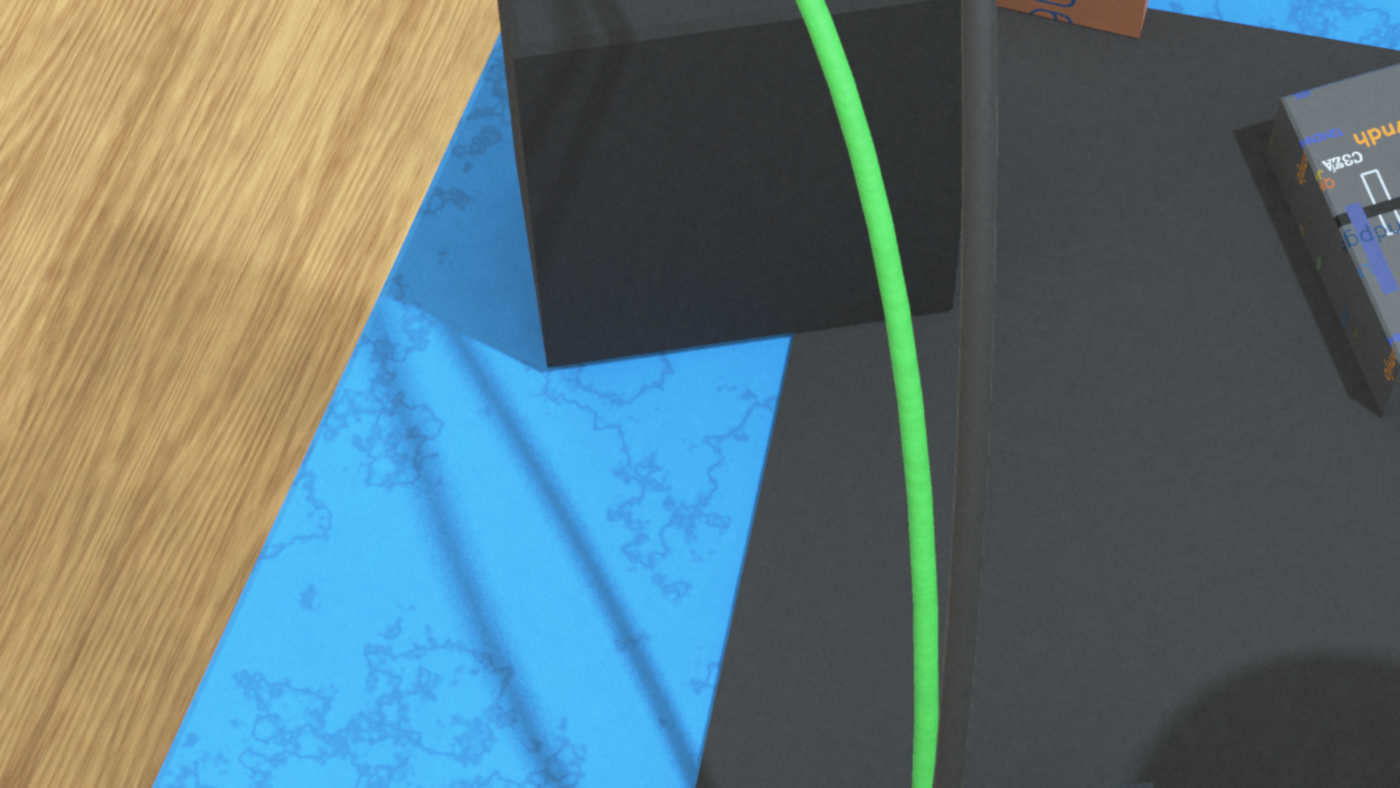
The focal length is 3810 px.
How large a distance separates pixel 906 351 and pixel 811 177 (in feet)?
0.441

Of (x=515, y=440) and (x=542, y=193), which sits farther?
(x=515, y=440)

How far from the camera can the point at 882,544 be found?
879 millimetres

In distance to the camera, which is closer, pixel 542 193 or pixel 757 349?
pixel 542 193

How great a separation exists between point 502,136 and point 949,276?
0.120 meters

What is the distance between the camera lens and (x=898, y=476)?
887 millimetres

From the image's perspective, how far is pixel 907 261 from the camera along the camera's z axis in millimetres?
877

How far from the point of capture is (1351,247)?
2.883ft

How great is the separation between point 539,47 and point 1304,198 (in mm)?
221

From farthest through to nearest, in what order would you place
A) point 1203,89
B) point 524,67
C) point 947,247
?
point 1203,89
point 947,247
point 524,67

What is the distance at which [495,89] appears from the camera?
93.6 cm

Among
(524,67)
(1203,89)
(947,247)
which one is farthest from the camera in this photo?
(1203,89)

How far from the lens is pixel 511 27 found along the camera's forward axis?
0.771 metres

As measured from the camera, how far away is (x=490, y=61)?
3.084ft

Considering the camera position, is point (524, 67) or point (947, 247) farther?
point (947, 247)

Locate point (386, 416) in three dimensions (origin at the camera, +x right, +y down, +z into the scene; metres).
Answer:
(-0.074, 0.005, 0.898)

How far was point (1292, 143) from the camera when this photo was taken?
898 millimetres

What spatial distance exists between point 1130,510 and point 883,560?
0.193ft

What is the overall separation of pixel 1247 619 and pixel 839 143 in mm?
150

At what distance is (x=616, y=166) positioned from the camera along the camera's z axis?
815 mm

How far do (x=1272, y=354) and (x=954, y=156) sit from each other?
11.1cm

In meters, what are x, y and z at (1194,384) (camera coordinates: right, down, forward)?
(0.116, -0.002, 0.896)

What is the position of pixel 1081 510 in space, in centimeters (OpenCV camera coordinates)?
(8.8, 2.7, 88.2)
